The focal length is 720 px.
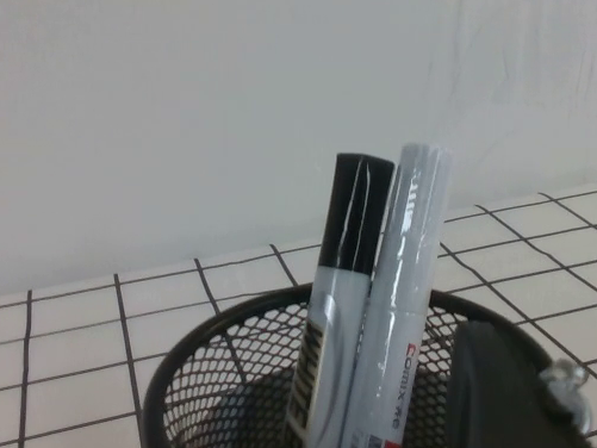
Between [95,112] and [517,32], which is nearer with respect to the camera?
[95,112]

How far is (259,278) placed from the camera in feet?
1.395

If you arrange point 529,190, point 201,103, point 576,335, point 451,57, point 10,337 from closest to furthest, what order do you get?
point 576,335 < point 10,337 < point 201,103 < point 451,57 < point 529,190

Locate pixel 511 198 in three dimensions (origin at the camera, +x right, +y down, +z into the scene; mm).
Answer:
(146, -18, 499)

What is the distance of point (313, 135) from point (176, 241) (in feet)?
0.353

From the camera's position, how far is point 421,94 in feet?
1.498

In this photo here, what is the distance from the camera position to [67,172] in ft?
1.349

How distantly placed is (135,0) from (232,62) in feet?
0.206

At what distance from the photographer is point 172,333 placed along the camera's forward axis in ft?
1.233

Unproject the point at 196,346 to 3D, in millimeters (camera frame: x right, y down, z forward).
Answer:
(-26, 31, 180)

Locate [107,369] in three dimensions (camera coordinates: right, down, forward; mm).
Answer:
(-93, 71, 350)

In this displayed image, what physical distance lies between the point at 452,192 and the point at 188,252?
18.1 cm

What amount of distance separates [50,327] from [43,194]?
0.077 meters

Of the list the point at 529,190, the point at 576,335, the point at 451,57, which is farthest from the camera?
the point at 529,190

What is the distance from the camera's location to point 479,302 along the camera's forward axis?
382mm

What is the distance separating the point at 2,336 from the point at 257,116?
0.188 metres

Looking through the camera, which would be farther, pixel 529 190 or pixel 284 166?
pixel 529 190

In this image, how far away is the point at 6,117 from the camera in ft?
1.282

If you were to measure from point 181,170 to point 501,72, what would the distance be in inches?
8.39

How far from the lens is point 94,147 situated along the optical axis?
410 millimetres

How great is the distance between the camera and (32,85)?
0.389 meters

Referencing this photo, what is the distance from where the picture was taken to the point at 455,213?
1.583ft
